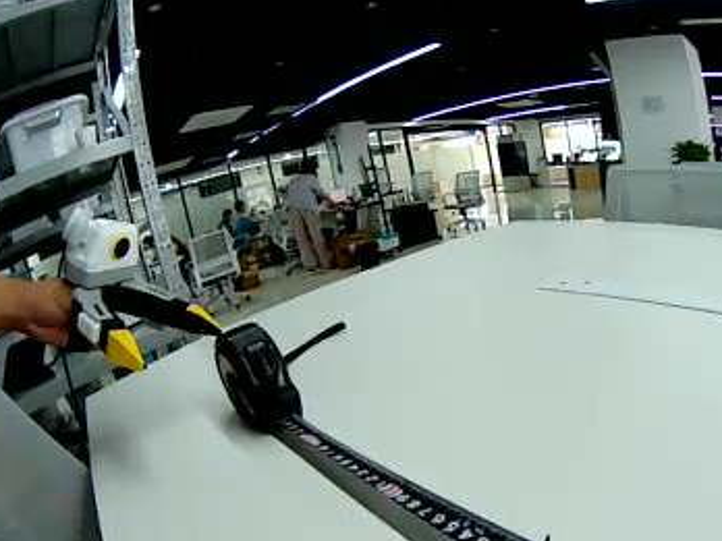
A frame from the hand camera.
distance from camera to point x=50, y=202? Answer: That's 1.217 m.
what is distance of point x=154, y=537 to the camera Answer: It's about 0.235 m away.
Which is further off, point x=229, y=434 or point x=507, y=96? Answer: My answer is point x=507, y=96.
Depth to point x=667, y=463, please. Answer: 0.191 m.
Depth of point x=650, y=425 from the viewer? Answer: Its depth is about 0.229 m.
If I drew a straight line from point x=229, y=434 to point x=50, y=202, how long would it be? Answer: Close to 1.336 m.
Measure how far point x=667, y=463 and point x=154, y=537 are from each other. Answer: Approximately 0.337 m.
